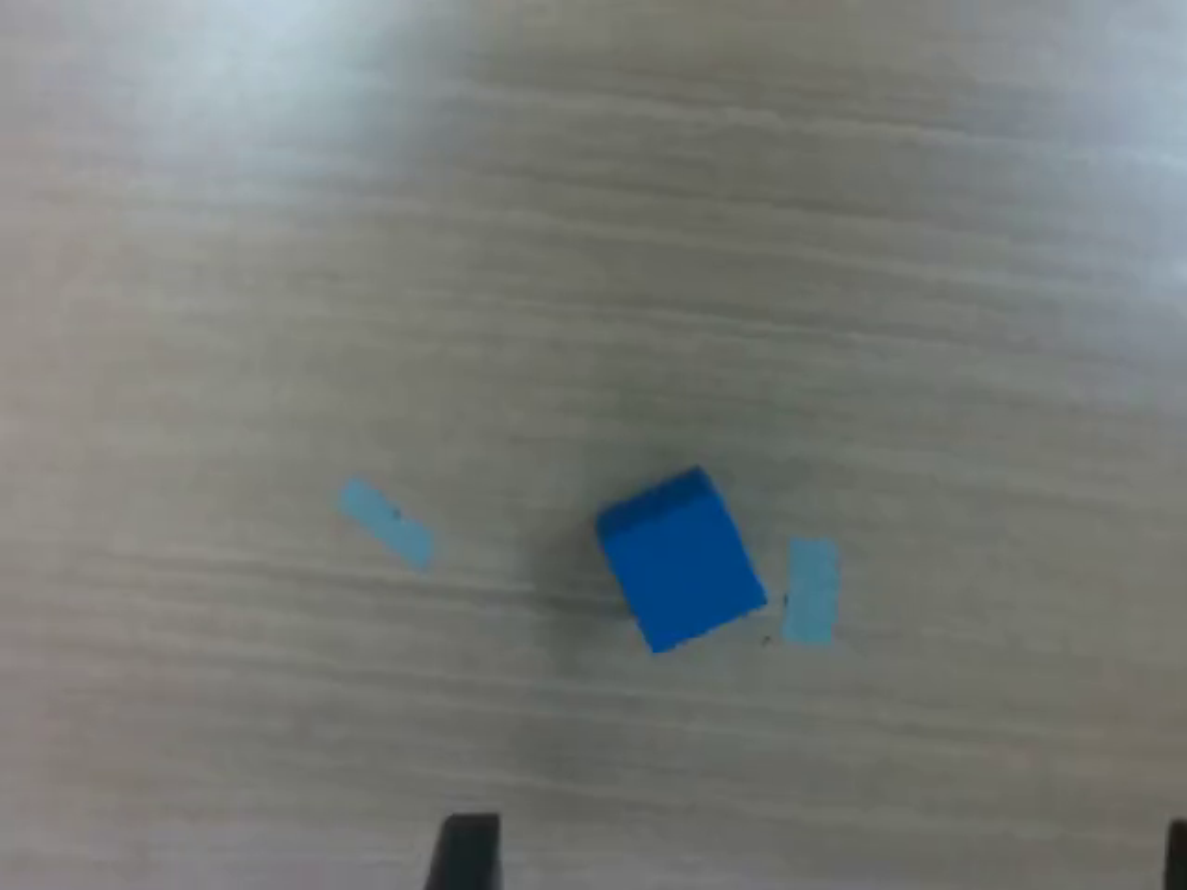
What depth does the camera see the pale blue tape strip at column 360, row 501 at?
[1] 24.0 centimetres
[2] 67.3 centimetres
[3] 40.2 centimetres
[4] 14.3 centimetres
1
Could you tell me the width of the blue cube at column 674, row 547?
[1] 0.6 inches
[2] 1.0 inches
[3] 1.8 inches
2
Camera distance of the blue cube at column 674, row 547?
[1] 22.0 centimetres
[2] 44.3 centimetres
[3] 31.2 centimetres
1
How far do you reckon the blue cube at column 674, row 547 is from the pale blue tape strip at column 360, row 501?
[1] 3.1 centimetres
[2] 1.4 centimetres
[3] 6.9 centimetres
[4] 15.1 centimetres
3
